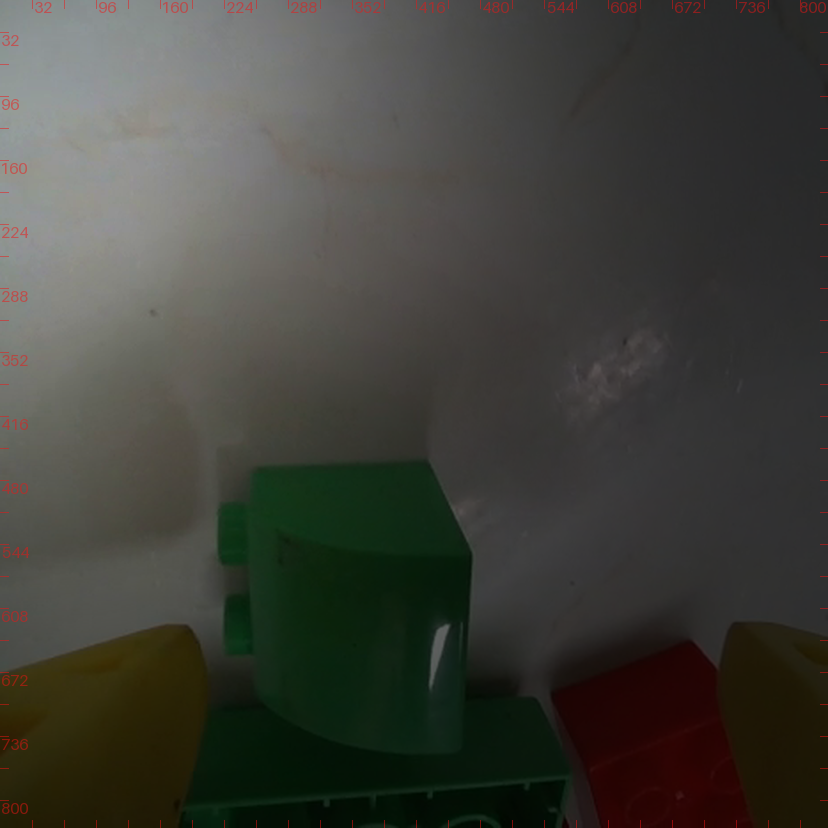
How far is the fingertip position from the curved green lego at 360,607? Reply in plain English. The gap is 16 mm.
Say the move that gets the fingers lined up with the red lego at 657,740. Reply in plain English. The move is 35 mm right and 34 mm down.
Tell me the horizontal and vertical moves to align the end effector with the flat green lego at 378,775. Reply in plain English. Adjust 13 mm left and 27 mm down.
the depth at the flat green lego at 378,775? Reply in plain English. Approximately 107 mm.
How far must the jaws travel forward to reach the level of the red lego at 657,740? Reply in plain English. Estimated 15 mm.
